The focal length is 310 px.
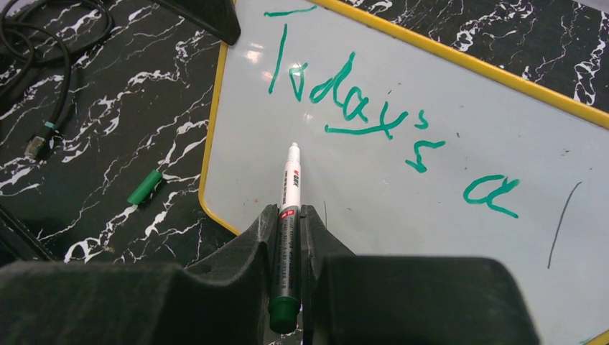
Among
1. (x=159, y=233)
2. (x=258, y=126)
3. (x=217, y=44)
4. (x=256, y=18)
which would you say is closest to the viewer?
(x=256, y=18)

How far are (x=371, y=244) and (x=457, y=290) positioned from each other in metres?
0.199

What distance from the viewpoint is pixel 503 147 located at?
0.160 meters

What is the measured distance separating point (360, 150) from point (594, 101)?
0.386m

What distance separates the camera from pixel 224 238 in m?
0.313

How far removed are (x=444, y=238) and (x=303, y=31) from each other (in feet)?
0.505

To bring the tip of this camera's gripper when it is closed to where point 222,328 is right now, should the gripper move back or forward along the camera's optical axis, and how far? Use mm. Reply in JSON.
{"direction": "back", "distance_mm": 93}

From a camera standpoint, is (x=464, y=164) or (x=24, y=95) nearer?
(x=464, y=164)

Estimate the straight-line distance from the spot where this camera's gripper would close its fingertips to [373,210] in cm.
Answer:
8.2

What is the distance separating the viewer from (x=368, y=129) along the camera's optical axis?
19.0 cm

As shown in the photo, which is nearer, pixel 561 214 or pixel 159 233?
pixel 561 214

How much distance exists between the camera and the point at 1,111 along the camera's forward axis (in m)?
0.380

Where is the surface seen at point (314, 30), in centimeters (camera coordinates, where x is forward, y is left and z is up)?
(18.3, -0.5, 8.6)

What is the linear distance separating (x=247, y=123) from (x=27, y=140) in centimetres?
31.1

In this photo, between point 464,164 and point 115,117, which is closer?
point 464,164

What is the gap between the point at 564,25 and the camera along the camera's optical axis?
1.459 feet

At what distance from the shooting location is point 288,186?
6.24 inches

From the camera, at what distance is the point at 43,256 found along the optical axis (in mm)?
303

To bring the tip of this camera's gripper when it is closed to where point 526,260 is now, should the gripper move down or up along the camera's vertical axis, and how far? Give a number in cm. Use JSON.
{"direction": "down", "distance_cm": 3.1}

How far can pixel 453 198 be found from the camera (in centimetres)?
18.2

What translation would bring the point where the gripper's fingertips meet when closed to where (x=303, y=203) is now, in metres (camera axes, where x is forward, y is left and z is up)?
(0.089, -0.007, -0.003)

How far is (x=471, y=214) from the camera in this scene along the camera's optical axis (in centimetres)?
18.1

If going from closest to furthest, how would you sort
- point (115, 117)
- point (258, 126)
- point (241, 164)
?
point (258, 126)
point (241, 164)
point (115, 117)

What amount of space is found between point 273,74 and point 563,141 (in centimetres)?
16.4

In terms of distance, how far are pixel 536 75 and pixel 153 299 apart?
0.512 metres

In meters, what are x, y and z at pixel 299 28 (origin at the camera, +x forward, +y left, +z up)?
(0.186, 0.003, 0.089)

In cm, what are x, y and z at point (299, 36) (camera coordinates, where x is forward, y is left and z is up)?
(18.8, 0.3, 8.5)
